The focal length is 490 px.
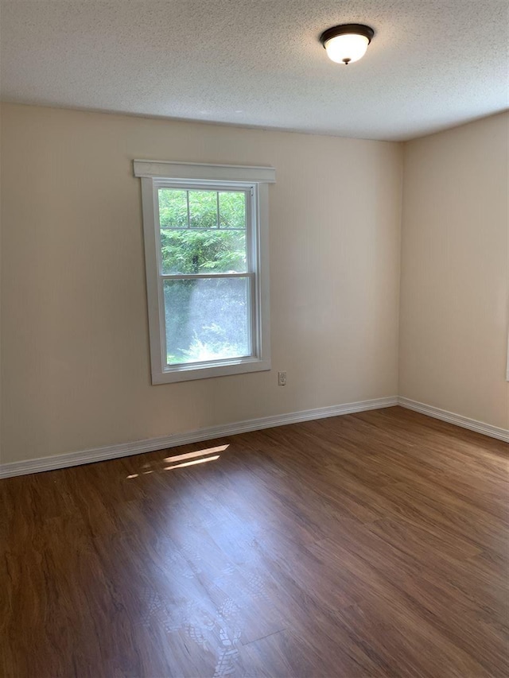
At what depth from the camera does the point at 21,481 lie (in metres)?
3.33

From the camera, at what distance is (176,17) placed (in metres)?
2.09

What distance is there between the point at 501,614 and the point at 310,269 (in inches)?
117

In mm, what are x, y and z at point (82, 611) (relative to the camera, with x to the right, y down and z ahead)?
(-726, 1150, 2053)

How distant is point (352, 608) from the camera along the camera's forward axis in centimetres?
203

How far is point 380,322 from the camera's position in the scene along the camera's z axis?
4.77 m

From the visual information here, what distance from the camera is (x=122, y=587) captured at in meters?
2.20

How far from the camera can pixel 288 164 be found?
13.5ft

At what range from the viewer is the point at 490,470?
3320mm

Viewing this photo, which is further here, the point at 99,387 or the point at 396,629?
the point at 99,387

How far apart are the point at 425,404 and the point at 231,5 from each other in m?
3.71

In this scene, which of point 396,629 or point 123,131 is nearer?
point 396,629

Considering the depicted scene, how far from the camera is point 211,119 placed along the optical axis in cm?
364

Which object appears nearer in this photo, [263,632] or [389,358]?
[263,632]

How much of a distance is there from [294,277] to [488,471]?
213 cm

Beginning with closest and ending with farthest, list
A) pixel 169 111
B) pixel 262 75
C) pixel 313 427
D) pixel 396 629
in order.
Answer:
pixel 396 629, pixel 262 75, pixel 169 111, pixel 313 427

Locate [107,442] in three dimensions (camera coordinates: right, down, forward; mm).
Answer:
(-1109, 782, 3680)

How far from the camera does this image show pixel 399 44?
2.41m

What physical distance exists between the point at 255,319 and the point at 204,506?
69.0 inches

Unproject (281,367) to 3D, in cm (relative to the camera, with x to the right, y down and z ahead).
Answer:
(24, 25, 432)

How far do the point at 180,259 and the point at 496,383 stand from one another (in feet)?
8.92

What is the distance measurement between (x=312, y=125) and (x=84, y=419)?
290 cm

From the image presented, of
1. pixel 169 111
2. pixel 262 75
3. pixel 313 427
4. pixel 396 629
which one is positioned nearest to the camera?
pixel 396 629
